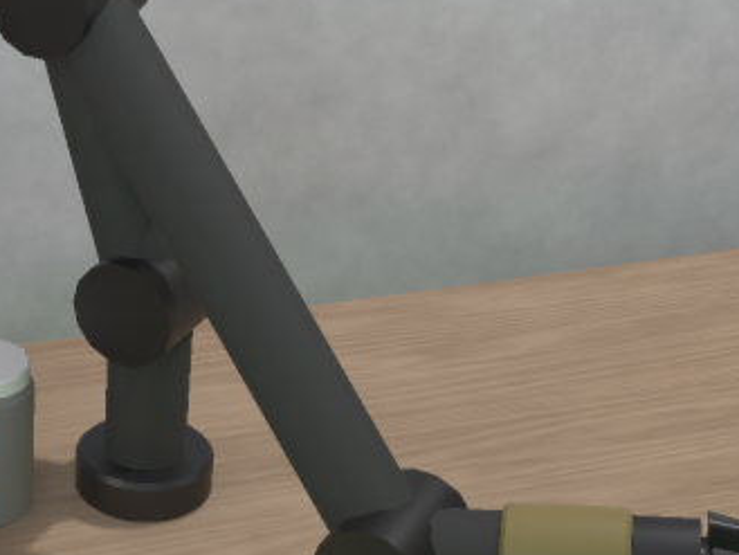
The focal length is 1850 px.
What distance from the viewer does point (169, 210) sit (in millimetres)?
1209

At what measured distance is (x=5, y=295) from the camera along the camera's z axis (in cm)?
168.7

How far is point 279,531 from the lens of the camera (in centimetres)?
136.0

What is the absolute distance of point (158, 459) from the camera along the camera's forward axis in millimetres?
1350

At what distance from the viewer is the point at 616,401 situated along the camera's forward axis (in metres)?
1.580

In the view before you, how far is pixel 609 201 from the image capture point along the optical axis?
1.943 metres

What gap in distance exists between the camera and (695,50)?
6.235ft

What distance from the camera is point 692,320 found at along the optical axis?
1723 millimetres
